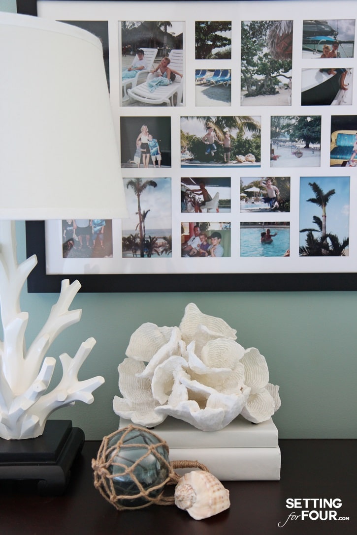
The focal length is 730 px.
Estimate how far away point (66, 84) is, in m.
1.033
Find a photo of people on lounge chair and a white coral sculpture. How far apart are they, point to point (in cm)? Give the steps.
Photo of people on lounge chair: pixel (153, 62), depth ~ 131.5 cm
White coral sculpture: pixel (193, 375), depth ~ 122.6 cm
Difference across the image ~ 55.4 cm
Depth difference = 131.5 - 122.6 = 8.9 cm
Distance = sqrt(difference across the image**2 + depth difference**2) = sqrt(55.4**2 + 8.9**2) = 56.1 cm
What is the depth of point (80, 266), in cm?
135.2
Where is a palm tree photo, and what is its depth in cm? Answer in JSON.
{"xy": [320, 231], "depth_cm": 135.4}
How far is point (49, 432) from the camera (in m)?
1.209
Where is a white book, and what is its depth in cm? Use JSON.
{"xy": [216, 438], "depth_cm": 119.4}
